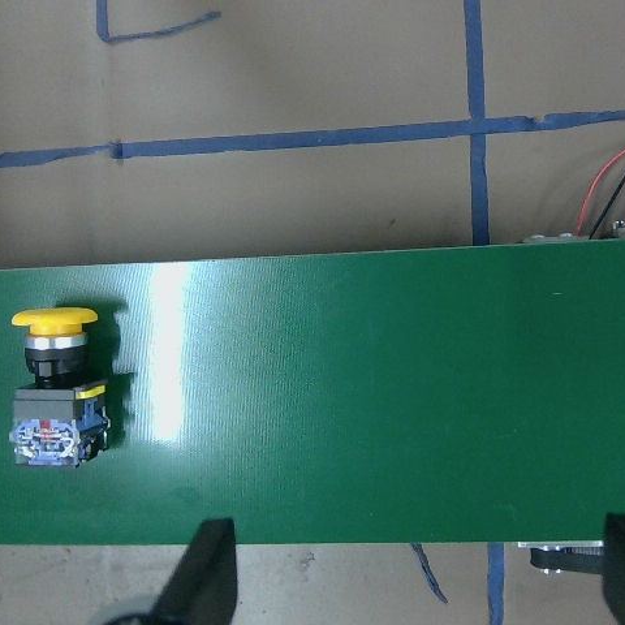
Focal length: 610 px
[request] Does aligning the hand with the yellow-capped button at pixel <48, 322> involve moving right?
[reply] no
